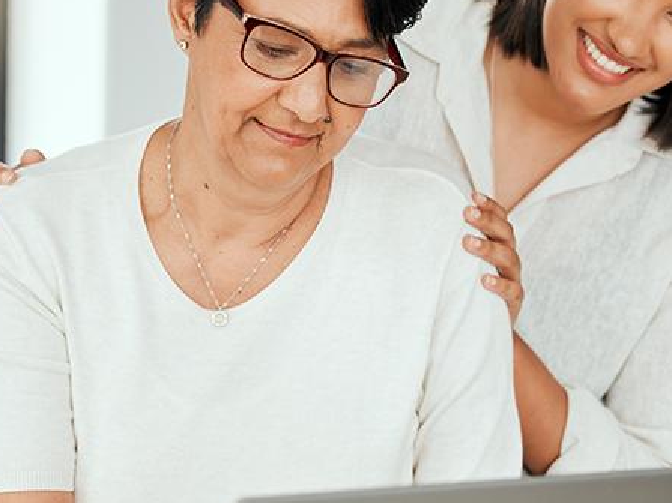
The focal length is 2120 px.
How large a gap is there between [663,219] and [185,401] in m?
0.66

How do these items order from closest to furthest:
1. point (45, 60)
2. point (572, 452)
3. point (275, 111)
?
point (275, 111)
point (572, 452)
point (45, 60)

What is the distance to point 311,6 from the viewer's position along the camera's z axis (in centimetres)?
159

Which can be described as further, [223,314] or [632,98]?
[632,98]

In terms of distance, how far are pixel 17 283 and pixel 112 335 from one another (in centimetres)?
9

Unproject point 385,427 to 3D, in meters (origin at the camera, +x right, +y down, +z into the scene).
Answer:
(0.04, 0.15, 1.75)

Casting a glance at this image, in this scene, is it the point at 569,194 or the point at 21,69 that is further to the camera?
the point at 21,69

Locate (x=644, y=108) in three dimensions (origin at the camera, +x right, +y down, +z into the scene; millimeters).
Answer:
(317, -147, 2187)

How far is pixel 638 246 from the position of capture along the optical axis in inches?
85.5

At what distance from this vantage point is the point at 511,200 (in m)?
2.21

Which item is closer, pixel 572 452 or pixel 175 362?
pixel 175 362

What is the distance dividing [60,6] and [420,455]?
86.3 inches

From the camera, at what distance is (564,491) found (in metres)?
1.34

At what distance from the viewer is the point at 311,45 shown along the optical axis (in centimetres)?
159

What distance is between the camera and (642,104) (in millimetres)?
2187

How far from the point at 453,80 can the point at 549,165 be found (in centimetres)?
13

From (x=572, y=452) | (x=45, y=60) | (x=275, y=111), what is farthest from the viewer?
(x=45, y=60)

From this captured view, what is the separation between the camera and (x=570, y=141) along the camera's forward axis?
2.20 m

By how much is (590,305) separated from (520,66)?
0.26 meters

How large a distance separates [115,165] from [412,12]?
0.29 m

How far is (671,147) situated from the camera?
216cm

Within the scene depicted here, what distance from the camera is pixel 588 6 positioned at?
199 cm

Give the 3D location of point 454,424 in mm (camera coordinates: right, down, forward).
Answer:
(99, 144, 1766)
